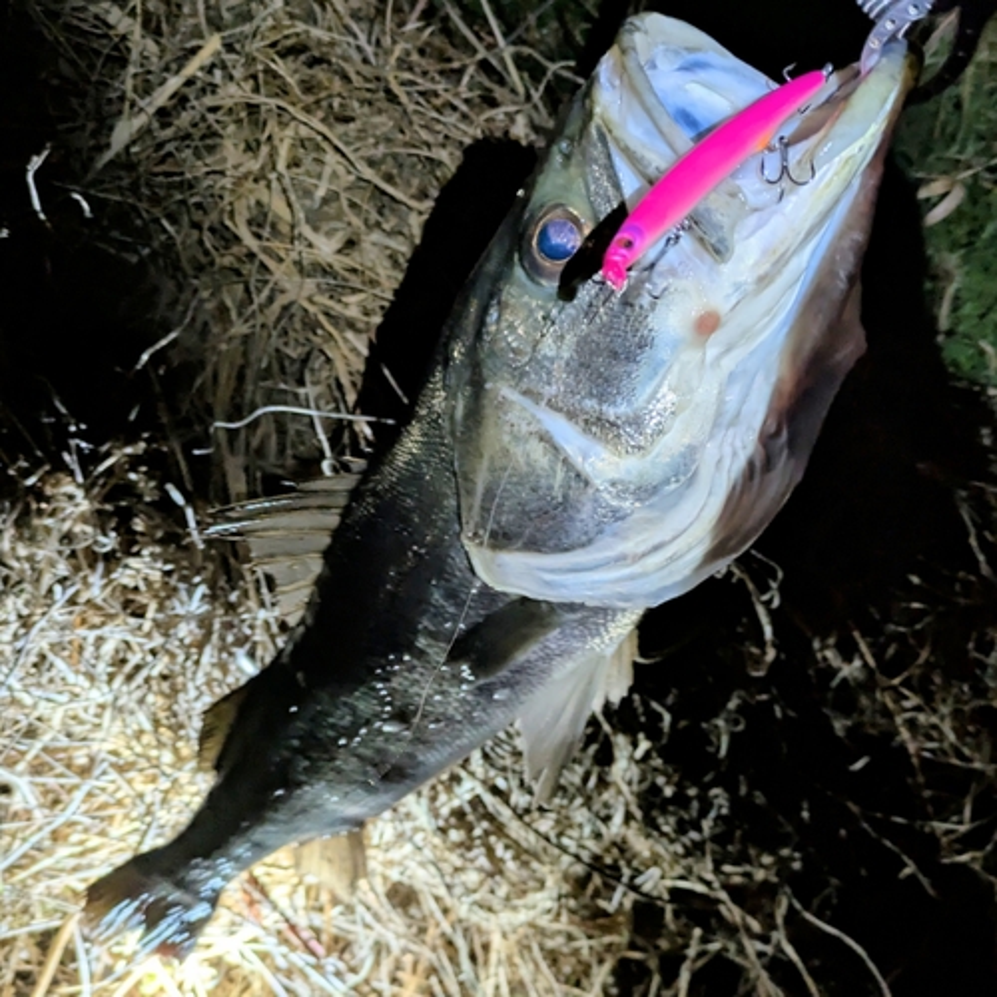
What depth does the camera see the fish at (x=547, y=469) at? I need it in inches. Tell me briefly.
Looks like 24.3 inches.
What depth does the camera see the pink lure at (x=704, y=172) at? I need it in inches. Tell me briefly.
Looks like 20.5 inches.
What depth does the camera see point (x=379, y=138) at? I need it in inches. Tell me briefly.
Looks like 33.2 inches.
